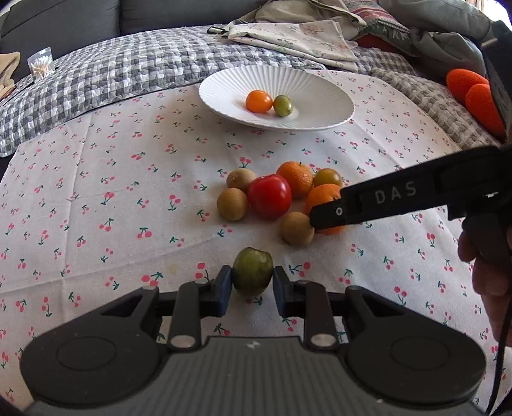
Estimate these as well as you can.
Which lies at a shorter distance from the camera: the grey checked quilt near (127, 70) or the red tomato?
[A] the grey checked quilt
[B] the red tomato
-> B
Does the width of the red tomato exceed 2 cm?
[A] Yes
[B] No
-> A
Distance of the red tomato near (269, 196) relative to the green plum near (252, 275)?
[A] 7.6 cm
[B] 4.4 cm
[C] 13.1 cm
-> A
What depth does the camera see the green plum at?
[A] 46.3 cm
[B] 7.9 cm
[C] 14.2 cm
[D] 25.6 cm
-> C
